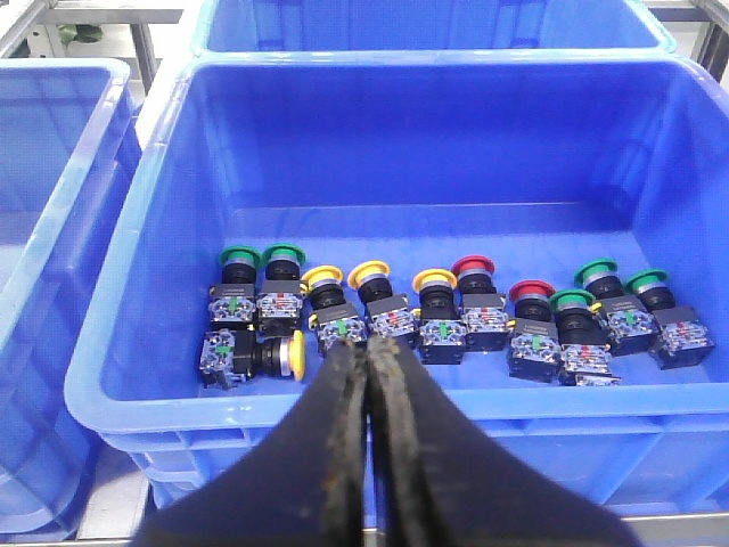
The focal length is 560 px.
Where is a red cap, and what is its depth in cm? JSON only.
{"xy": [532, 285], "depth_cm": 46.6}
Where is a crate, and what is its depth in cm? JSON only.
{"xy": [234, 25], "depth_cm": 59.2}
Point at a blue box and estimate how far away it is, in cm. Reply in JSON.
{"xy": [542, 162], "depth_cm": 54.0}
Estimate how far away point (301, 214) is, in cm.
56.0
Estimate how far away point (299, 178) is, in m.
0.54
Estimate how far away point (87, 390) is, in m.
0.25
